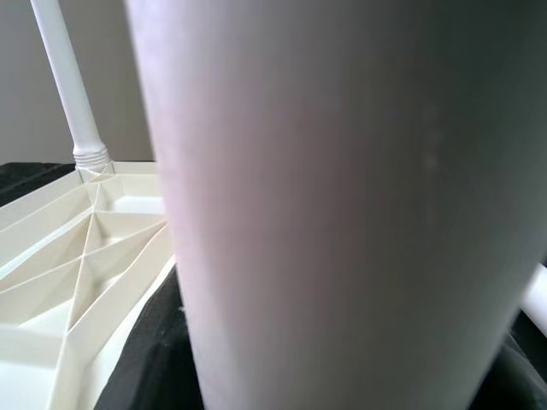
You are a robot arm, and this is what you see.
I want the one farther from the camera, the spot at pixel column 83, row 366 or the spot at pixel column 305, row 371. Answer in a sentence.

Seen from the camera, of the spot at pixel column 83, row 366 and the spot at pixel column 305, row 371 the further one is the spot at pixel column 83, row 366.

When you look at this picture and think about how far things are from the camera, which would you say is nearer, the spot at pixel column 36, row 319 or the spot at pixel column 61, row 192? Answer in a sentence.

Of the spot at pixel column 61, row 192 and the spot at pixel column 36, row 319, the one nearer the lens is the spot at pixel column 36, row 319.

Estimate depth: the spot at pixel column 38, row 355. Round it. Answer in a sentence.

The depth of the spot at pixel column 38, row 355 is 0.20 metres.

